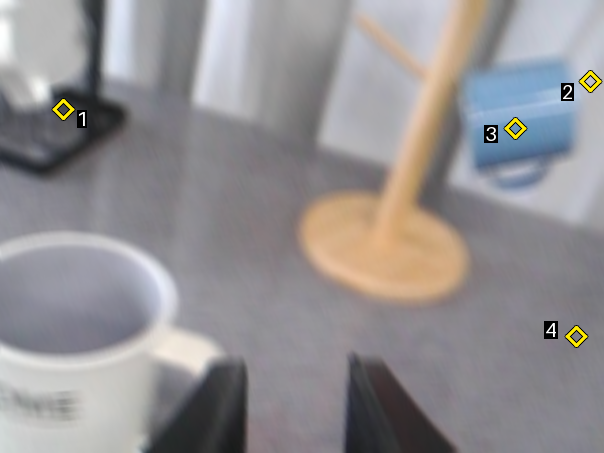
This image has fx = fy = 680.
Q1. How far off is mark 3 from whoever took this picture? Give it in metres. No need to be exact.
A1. ~0.44 metres

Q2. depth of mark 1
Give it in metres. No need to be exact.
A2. ~0.62 metres

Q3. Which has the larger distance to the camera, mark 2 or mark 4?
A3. mark 2

